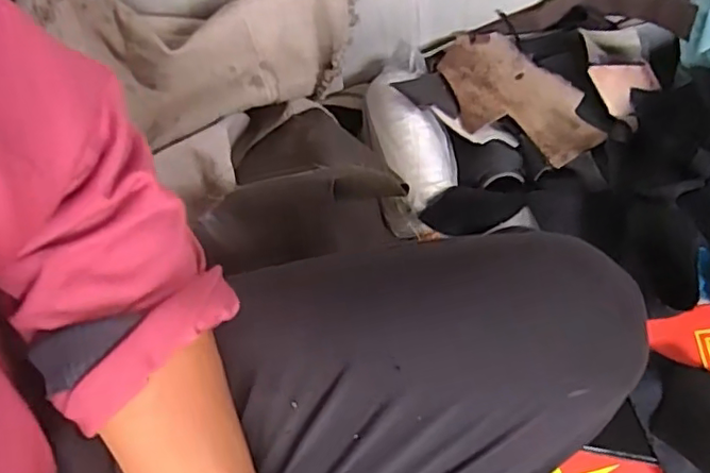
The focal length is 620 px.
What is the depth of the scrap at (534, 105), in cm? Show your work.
Endpoints: (446, 47), (587, 150)
Actual span ≈ 17.1 cm
Span in the image = √((587 − 446)² + (150 − 47)²) = 175 px
Distance from the camera = focal length × actual span ÷ span in the image = 620 × 17.1 ÷ 175 = 60.6 cm
